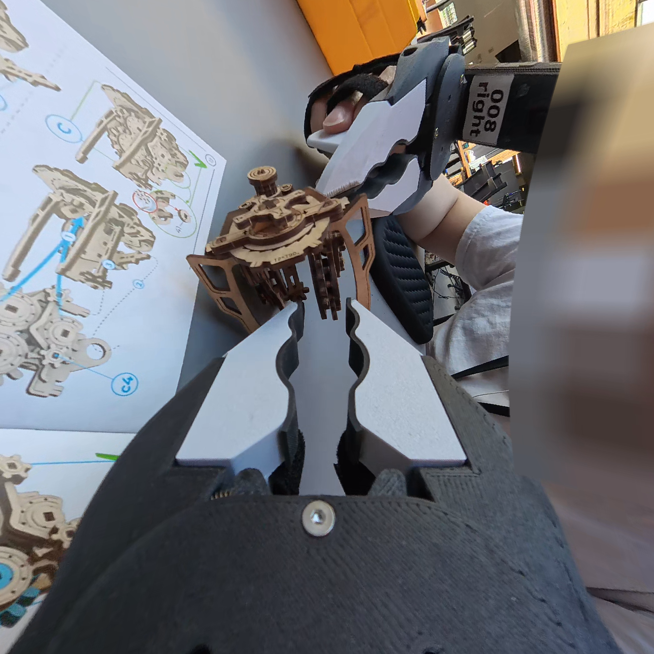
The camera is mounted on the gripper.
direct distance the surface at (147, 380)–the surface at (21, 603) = 0.061 m.
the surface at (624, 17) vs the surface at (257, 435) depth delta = 3.983 m.
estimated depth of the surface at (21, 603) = 0.068 m.
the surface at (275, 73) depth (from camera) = 0.237 m.
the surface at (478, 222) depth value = 0.408 m.
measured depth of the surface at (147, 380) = 0.104 m.
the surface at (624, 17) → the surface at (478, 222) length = 7.085 m.
